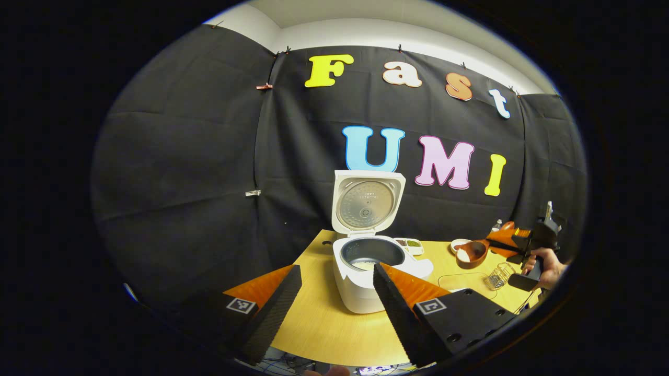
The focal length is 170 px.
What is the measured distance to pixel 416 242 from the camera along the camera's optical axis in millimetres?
777

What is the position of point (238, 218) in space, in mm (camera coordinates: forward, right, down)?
(780, -524, 168)

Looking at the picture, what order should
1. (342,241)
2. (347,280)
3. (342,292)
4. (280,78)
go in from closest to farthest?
(347,280), (342,292), (342,241), (280,78)

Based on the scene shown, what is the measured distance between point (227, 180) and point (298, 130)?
1.611 ft

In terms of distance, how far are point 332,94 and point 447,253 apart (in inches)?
45.20

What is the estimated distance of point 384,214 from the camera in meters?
0.569

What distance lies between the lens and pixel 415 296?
7.6 centimetres

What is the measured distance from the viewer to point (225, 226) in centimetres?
68.4

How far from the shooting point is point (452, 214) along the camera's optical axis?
0.810 metres

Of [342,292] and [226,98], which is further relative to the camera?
[226,98]

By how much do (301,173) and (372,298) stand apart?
30.84 inches

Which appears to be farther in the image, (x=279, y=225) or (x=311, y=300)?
(x=279, y=225)

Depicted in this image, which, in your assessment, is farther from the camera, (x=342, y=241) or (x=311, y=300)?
(x=342, y=241)

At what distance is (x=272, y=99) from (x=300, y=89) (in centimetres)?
18.9

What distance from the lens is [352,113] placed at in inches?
31.87

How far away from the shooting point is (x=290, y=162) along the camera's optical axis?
0.911 m

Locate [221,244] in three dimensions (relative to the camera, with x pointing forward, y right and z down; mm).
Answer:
(654, -571, 306)

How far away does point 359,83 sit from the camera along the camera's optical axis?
0.756 metres

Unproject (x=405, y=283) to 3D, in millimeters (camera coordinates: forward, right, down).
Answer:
(98, 52, 77)

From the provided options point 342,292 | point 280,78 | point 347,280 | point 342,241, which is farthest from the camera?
point 280,78

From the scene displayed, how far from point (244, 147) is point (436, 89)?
3.816 ft

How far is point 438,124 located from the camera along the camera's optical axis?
728 mm

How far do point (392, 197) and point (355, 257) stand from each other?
28.0cm
